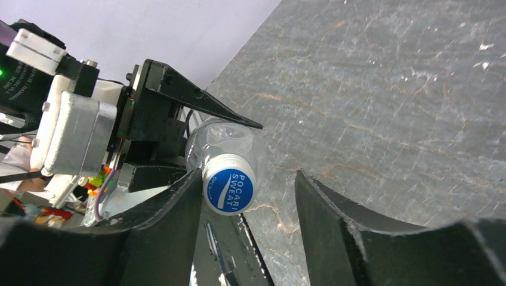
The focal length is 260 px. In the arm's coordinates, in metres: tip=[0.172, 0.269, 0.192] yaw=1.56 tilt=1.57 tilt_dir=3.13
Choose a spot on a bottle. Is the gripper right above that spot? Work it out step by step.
Bottle: at (227, 187)
Where the gripper would land: (248, 172)
Gap right in the picture ≈ -0.004 m
Gap up in the picture ≈ -0.014 m
Picture right, in the arm's axes = (cos(yaw), sin(yaw)) = (cos(1.56), sin(1.56)) = (0.011, 1.000)
Picture up, in the arm's axes = (-sin(yaw), cos(yaw)) = (-1.000, 0.011)
Move = gap right × picture right + gap up × picture up = -0.004 × (0.011, 1.000) + (-0.014) × (-1.000, 0.011) = (0.014, -0.004) m
Target = tip + move = (0.172, 0.269) + (0.014, -0.004) = (0.186, 0.265) m
Distance to move = √(0.014² + (-0.004)²) = 0.015 m
Lined up (within 0.02 m)? 0.015 < 0.02, so yes
